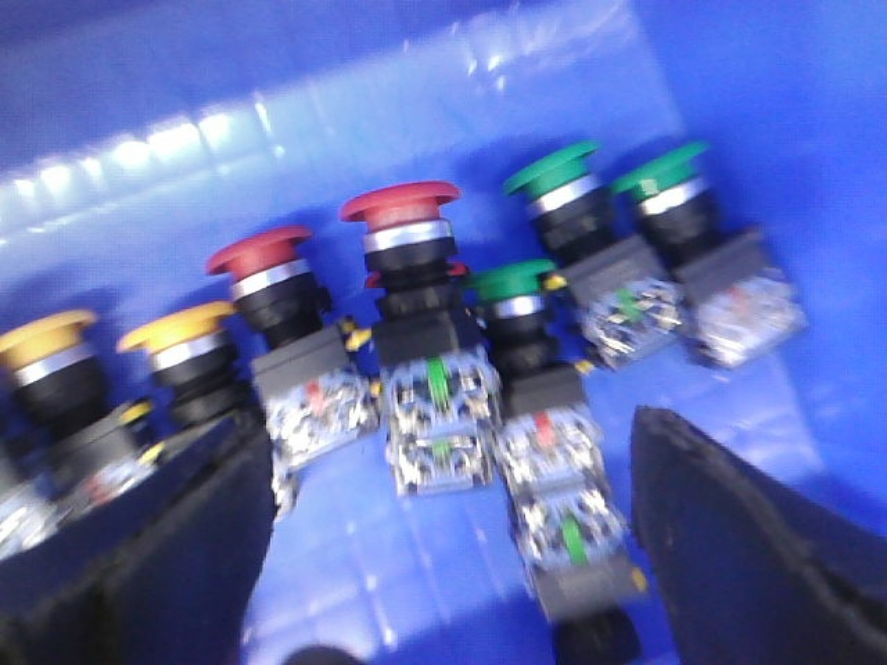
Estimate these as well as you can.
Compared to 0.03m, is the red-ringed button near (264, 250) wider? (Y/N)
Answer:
N
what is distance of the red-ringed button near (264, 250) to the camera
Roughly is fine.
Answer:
0.22m
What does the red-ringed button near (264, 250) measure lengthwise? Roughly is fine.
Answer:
0.04m
